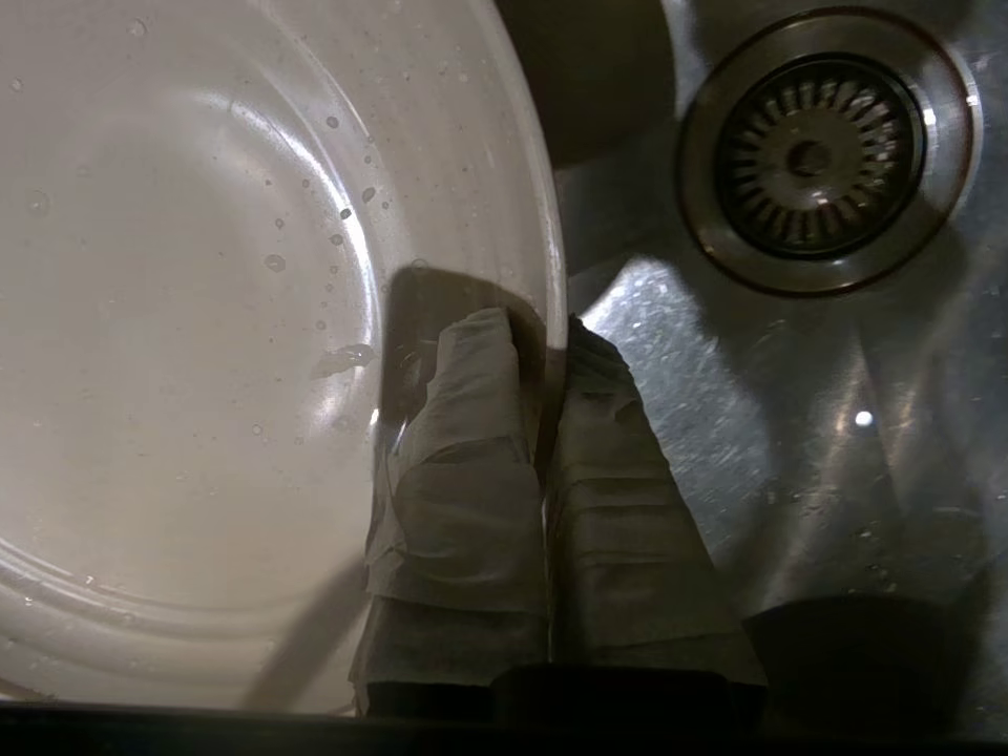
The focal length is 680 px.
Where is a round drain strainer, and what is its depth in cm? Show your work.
Pixel: (833, 124)
Edge pixels: (726, 61), (924, 243)
Apparent span = √((924 - 726)² + (243 - 61)²) = 269 px
Actual span ≈ 11.1 cm
Distance from the camera = focal length × actual span / apparent span = 680 × 11.1 / 269 = 28.1 cm
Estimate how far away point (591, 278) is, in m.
0.30
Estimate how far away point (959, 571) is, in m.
0.32
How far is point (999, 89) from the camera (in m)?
0.25
